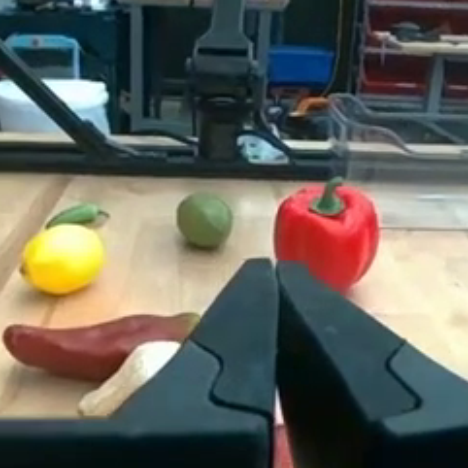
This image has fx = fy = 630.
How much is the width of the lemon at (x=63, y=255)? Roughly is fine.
6 cm

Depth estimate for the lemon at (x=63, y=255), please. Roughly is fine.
47 cm

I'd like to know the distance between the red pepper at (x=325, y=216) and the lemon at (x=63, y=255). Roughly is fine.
20 cm

